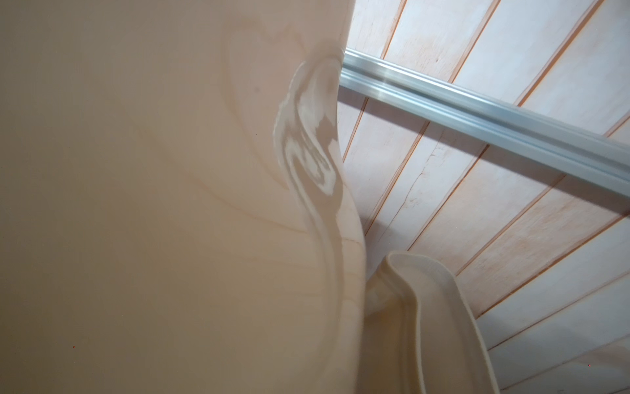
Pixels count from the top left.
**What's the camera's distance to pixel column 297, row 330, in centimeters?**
Roughly 7.3 cm from the viewpoint.

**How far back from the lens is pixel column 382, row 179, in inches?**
I'd say 12.4 in.

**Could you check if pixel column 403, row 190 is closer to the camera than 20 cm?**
nope

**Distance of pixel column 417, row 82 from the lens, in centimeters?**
I'd say 21.8 cm.

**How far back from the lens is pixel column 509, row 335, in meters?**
The camera is 0.333 m from pixel column 509, row 335.

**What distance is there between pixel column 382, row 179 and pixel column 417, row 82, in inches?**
Best guess: 5.0 in.

